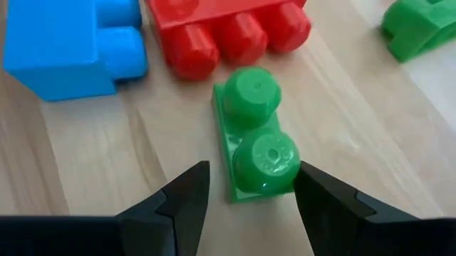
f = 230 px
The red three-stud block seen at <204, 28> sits 0.079 m from the gripper's fingertips.
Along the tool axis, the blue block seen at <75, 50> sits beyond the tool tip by 0.017 m.
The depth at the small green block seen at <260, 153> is 0.091 m.
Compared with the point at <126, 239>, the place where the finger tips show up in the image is higher.
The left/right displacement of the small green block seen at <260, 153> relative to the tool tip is 0.002 m to the right.
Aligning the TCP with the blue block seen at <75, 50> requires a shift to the left.
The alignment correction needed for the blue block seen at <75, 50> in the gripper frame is 0.082 m to the left and 0.053 m up.
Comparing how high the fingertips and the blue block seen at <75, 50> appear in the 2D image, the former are lower.
